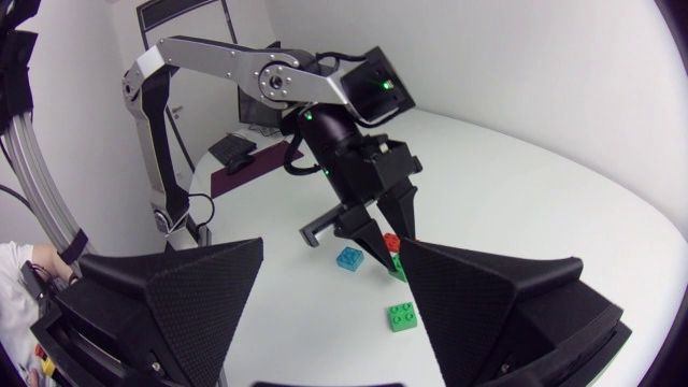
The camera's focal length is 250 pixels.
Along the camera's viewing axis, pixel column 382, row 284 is thirty-four centimetres out.
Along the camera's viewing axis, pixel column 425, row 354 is twenty-three centimetres out.
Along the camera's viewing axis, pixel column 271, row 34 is two hundred thirty-seven centimetres out.
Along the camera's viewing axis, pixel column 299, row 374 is twenty-four centimetres out.
